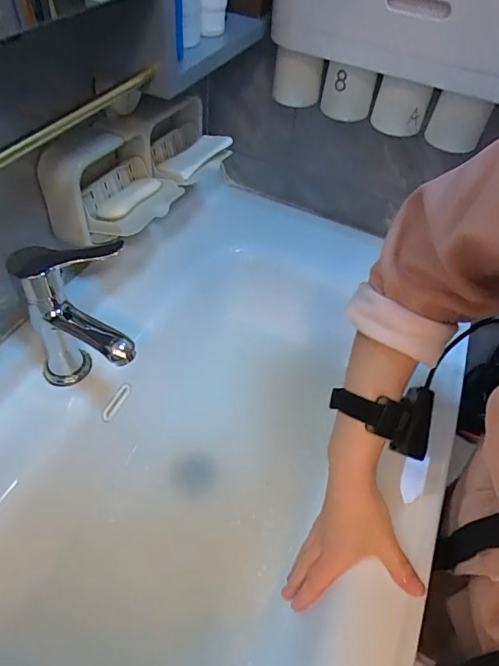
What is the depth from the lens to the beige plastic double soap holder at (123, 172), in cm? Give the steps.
Edges: (47, 214), (231, 137)
Actual size across the view: about 23.8 cm
Size in pixels = sqrt((231 - 47)^2 + (214 - 137)^2) = 199 px
Focal length: about 440 px
Distance from the camera = focal length * actual size / size in pixels = 440 * 23.8 / 199 = 52.6 cm
